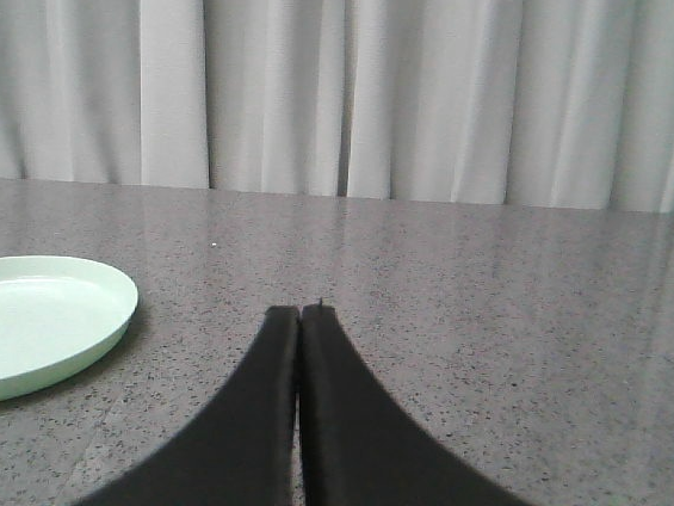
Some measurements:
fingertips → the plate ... 35 centimeters.
